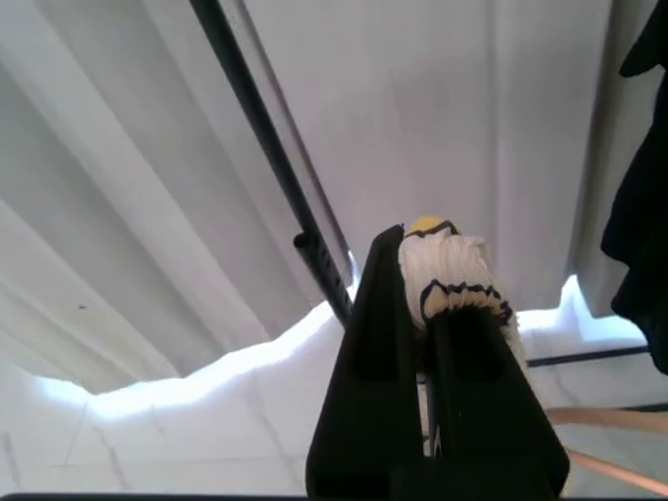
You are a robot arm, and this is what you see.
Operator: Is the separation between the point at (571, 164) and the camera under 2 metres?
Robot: yes
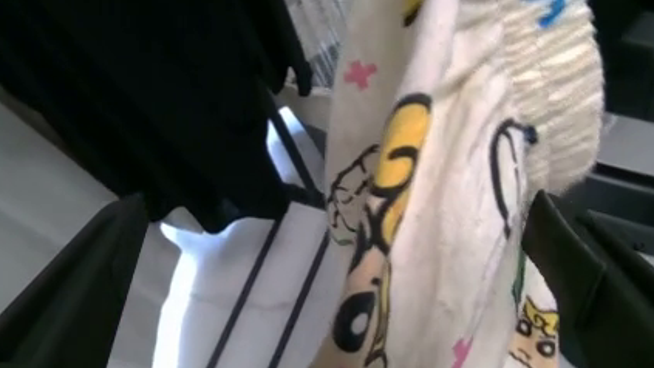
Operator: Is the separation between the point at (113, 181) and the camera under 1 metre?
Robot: yes
